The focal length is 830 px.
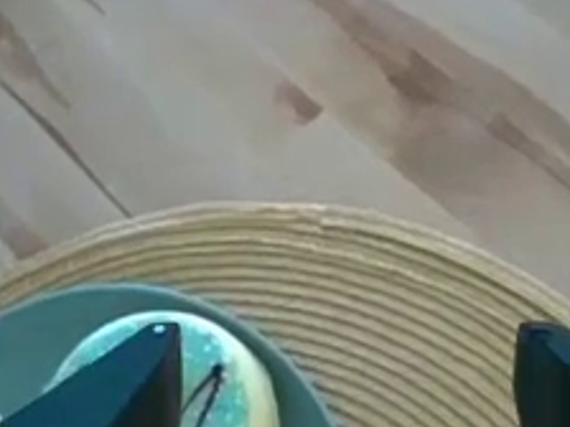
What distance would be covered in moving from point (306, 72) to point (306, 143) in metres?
0.033

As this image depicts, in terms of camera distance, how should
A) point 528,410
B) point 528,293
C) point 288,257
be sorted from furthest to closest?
point 288,257 → point 528,293 → point 528,410

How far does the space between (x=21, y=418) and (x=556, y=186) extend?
0.263m

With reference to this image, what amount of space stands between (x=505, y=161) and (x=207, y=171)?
11.6 cm

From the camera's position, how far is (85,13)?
1.248 feet

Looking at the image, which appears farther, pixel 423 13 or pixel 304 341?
pixel 423 13

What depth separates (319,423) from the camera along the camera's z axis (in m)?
0.265

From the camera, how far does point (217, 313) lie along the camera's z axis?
0.939 ft

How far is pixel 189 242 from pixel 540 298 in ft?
0.430

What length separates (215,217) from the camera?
32.3 cm

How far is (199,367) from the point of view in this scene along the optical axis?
10.59 inches

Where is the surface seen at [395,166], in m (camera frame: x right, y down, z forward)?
(0.043, -0.018, 0.321)

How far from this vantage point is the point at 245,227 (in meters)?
0.319

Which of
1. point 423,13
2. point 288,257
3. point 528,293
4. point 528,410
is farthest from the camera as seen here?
point 423,13

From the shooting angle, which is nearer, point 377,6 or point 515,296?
point 515,296

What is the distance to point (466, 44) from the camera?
1.106 feet

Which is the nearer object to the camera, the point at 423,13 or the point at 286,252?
the point at 286,252

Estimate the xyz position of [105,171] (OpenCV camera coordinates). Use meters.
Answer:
(-0.074, -0.017, 0.345)

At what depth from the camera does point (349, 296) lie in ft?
0.987

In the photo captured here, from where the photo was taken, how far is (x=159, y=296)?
0.971 feet

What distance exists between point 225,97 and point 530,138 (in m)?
0.124

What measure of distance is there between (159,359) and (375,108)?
25.3cm

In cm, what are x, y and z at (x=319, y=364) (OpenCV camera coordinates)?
(1.2, 5.4, 29.2)
